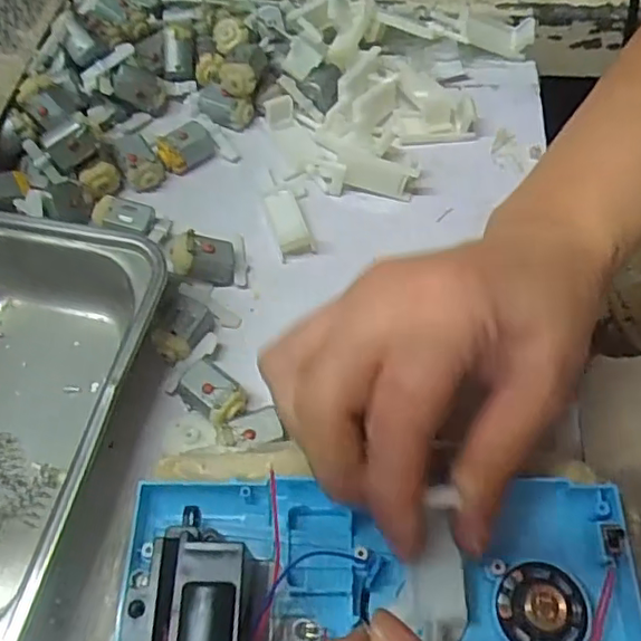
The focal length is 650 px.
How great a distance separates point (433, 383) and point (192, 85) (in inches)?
9.80

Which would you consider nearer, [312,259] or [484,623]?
[484,623]

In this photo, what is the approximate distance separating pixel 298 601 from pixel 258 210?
0.19 m

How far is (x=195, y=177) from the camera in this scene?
0.34m

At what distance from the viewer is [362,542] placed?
8.75 inches

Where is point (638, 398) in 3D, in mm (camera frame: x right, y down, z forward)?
(170, 42, 347)

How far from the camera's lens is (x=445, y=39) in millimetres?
367

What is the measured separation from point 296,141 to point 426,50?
0.09 meters

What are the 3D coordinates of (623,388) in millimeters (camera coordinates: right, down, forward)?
(164, 37, 351)

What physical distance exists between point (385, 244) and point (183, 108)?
139 mm

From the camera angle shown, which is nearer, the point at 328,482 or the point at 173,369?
the point at 328,482

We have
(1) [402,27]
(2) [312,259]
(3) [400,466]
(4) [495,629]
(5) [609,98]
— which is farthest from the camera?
(1) [402,27]

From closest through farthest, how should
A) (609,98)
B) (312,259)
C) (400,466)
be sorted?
1. (400,466)
2. (609,98)
3. (312,259)

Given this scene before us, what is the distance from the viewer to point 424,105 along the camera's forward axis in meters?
0.35

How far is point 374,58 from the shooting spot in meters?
0.37

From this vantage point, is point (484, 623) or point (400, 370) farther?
point (484, 623)

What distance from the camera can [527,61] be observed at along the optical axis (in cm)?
37.6

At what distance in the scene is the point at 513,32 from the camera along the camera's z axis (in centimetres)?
37.6

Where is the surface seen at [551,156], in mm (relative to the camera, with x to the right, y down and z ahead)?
(95, -68, 269)

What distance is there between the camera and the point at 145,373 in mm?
290

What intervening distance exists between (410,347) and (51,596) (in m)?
0.17

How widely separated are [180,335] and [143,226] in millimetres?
65

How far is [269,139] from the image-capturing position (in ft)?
1.15
